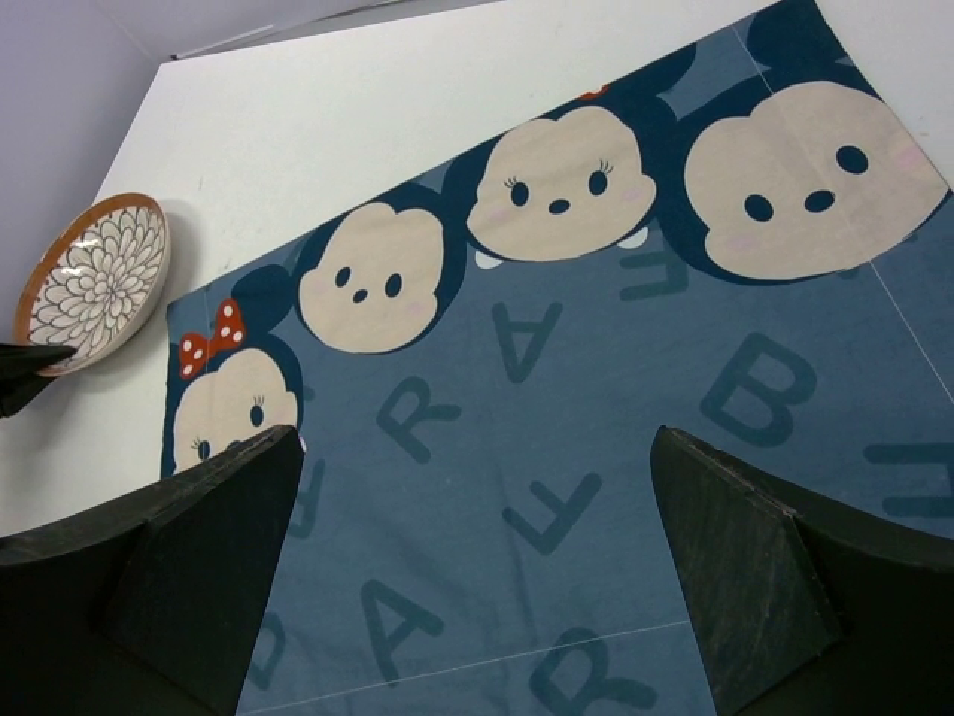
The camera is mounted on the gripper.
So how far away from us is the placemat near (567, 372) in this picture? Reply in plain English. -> The estimated depth of the placemat near (567, 372) from the camera is 36.8 cm.
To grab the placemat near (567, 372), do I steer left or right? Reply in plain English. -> Relative to the end effector, the placemat near (567, 372) falls on the right.
